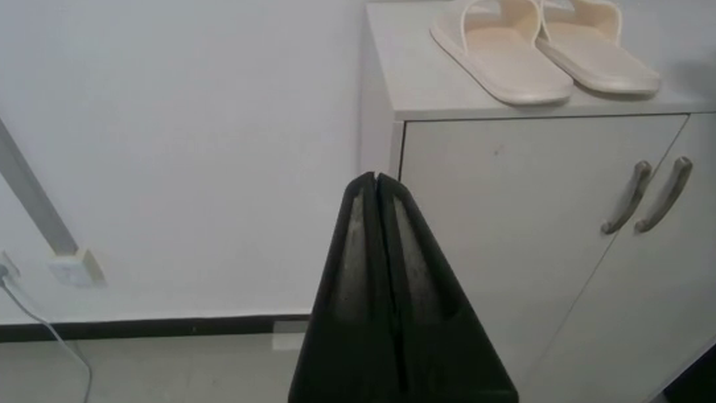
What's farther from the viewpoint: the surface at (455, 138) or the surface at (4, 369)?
That would be the surface at (4, 369).
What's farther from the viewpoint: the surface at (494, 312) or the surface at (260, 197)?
That would be the surface at (260, 197).
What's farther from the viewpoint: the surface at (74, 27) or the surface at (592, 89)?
That would be the surface at (74, 27).
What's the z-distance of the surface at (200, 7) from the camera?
Roughly 479 mm.
